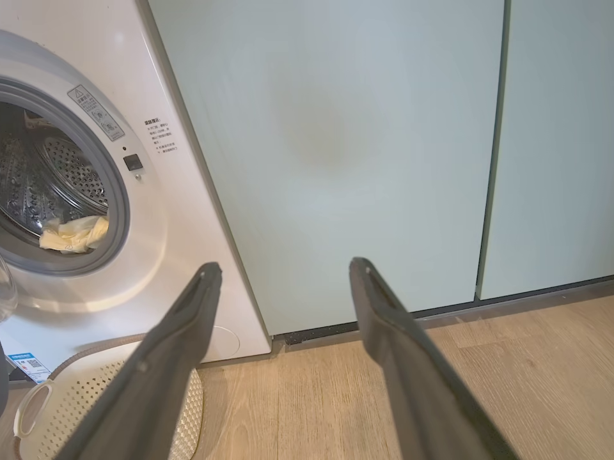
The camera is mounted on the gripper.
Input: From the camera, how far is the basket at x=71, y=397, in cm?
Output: 58.2cm.
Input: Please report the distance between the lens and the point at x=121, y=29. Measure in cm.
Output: 34.7cm.
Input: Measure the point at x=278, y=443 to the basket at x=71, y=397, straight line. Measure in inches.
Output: 16.7in.
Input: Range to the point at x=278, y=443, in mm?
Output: 538mm.
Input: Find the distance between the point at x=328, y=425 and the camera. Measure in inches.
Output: 21.7in.
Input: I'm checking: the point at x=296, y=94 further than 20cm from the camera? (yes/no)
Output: Yes.
